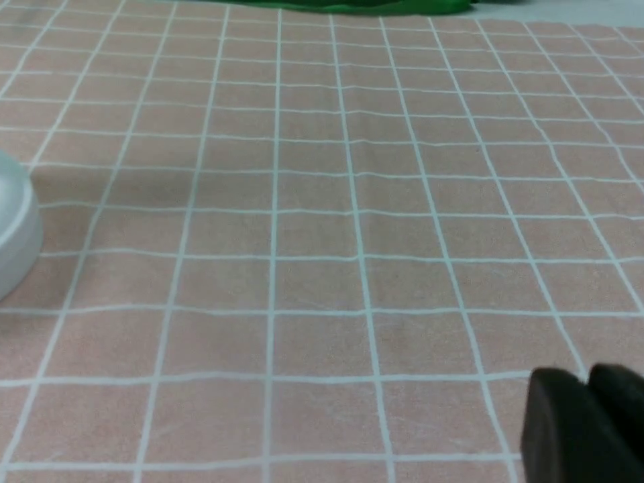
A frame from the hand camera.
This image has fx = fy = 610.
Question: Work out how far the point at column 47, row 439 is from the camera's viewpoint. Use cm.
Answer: 23

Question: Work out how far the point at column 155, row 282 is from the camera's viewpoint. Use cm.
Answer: 30

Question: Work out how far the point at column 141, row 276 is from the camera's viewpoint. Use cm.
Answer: 30

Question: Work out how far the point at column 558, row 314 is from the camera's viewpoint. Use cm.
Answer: 30

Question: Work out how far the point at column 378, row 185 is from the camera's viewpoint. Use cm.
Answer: 37

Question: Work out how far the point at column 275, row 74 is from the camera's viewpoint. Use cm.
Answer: 48

